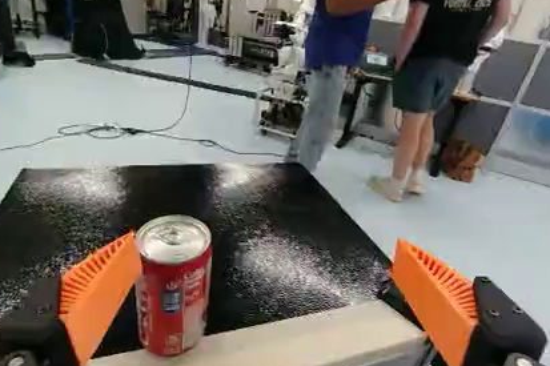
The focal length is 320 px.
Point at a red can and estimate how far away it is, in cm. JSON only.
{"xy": [172, 288], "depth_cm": 22.4}
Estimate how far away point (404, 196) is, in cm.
241.9
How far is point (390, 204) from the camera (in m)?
2.273
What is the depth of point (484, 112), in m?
3.035
